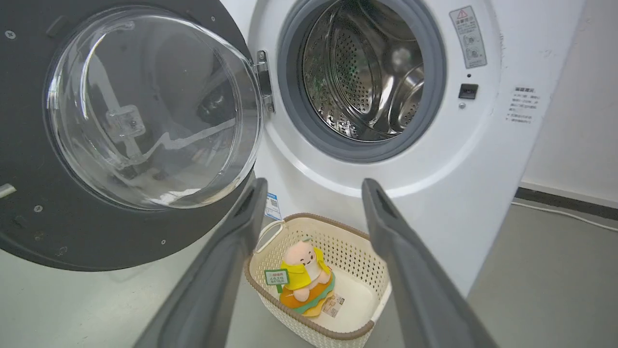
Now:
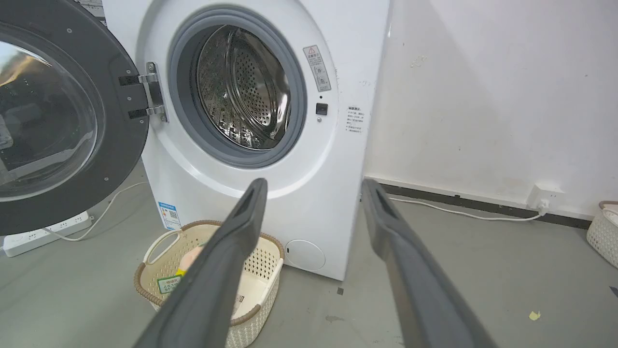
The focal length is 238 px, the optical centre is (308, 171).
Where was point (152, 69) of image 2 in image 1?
[263, 58]
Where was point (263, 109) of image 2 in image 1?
[363, 95]
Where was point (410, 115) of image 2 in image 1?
[560, 96]
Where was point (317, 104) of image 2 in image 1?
[463, 85]
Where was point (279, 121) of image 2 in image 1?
[380, 107]
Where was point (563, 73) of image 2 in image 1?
out of view
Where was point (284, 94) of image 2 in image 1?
[390, 77]
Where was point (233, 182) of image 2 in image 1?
[342, 178]
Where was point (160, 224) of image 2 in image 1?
[260, 211]
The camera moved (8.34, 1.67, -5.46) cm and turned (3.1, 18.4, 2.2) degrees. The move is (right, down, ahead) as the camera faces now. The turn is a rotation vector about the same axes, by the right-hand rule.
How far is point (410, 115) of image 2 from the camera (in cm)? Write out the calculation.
Match in image 1: (560, 96)
Lens distortion: too large to triangulate
Estimated depth ≈ 90.7 cm
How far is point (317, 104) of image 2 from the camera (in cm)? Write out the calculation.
Match in image 1: (463, 85)
Lens distortion: small
With the camera's turn undone = (463, 85) rotated by (-3.1, -18.4, -2.2) degrees = (366, 106)
Shift in x = 366 − 317 = 49 px
Pixels from centre = 366 − 308 = 58 px
Depth = (focal length × move right − pixels from centre × move ahead) ÷ shift = (238 × 8.34 − 58 × (-5.46)) ÷ 49 = (1984.92 − (-316.68)) ÷ 49 = 2301.6 ÷ 49 = 47.0 cm
